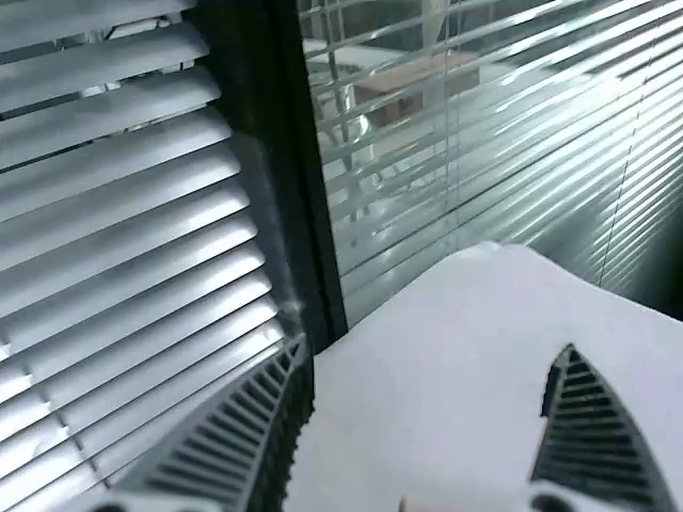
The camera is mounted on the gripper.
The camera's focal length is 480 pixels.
From where the picture was taken, the spot at (479, 422) is about 11.6 inches away.
The spot at (93, 117) sits 10.3 inches from the camera.
The camera's distance to the spot at (455, 355) comes out to 13.3 inches.
For the spot at (388, 438) versus the spot at (504, 277), the deeper object is the spot at (504, 277).
